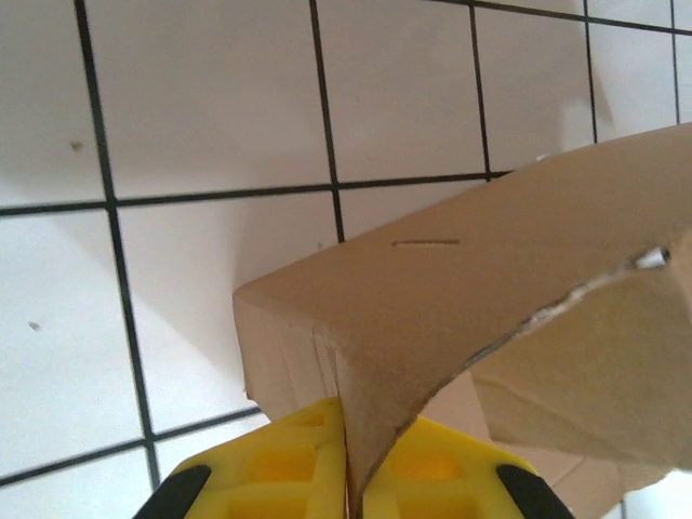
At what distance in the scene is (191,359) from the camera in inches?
7.34

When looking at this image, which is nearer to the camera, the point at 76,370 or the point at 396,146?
the point at 76,370

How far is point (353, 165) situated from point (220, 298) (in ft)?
0.303

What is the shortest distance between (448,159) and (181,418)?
0.190 metres

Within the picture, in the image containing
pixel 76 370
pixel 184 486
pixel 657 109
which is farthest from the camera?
pixel 657 109

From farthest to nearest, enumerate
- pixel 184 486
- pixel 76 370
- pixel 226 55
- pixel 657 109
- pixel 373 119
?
1. pixel 657 109
2. pixel 373 119
3. pixel 226 55
4. pixel 76 370
5. pixel 184 486

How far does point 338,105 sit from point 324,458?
18.3 cm

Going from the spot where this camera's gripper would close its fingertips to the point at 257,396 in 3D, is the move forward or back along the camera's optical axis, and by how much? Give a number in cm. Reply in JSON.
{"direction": "forward", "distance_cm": 8.8}

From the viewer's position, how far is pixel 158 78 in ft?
0.586

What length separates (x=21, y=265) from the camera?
160 millimetres

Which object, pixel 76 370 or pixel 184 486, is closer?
pixel 184 486

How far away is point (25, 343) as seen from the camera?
16.1 centimetres

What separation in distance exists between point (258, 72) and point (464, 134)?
0.395 feet

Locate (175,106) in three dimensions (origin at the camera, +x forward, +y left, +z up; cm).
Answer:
(18.2, 7.2, 6.6)

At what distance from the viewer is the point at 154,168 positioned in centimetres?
17.9

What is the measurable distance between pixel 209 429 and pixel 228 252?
0.080 metres

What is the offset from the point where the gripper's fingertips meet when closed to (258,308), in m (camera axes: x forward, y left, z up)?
(0.052, 0.030, 0.018)

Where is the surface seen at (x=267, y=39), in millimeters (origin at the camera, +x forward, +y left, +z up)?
(197, 36, 103)

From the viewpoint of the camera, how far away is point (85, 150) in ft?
0.553

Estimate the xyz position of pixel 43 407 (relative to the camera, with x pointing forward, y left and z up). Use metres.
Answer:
(0.164, 0.116, -0.056)

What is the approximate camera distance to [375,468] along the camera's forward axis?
6.1 centimetres

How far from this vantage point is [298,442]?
0.071 meters

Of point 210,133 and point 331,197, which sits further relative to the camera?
point 331,197

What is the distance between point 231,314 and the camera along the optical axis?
19.3cm

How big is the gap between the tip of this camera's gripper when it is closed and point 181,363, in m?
0.116

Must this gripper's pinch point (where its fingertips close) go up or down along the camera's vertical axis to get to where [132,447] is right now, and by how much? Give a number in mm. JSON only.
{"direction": "down", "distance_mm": 43}

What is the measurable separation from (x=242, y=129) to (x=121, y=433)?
0.140 metres
